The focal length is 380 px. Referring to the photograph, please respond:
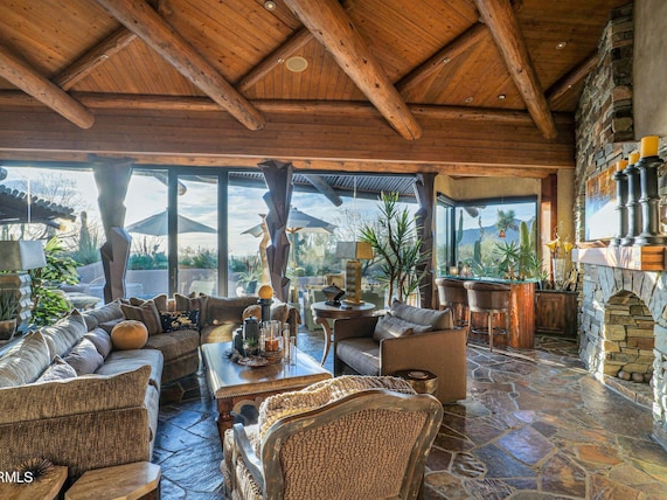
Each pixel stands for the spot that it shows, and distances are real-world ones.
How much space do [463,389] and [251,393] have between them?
6.76 feet

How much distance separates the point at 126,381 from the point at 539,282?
21.3 ft

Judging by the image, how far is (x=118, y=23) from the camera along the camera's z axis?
4180mm

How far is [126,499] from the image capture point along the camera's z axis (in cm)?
145

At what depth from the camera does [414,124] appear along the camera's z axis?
561 cm

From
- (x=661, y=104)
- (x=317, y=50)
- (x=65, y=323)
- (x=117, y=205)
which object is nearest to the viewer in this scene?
(x=65, y=323)

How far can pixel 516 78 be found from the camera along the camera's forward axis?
5058 mm

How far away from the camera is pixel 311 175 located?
6.67 m

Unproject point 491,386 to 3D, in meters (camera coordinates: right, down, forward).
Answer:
(1.68, 1.46, 4.17)

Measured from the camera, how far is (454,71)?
5314 millimetres

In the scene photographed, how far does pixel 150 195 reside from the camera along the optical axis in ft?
19.7

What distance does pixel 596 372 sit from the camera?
4535 mm

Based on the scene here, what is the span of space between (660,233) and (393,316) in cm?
245

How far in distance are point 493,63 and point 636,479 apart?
479 cm

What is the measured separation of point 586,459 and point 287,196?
188 inches

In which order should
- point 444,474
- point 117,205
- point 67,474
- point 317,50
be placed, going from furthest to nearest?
1. point 117,205
2. point 317,50
3. point 444,474
4. point 67,474

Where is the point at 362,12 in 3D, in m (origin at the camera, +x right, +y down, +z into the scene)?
(0.32, -2.64, 4.27)

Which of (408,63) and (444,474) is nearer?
(444,474)

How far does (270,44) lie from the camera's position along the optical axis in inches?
181

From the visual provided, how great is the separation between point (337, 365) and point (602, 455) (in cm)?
231

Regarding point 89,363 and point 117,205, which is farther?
point 117,205

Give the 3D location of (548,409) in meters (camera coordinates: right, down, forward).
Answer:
(1.97, 1.46, 3.59)

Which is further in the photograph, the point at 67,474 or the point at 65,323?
the point at 65,323
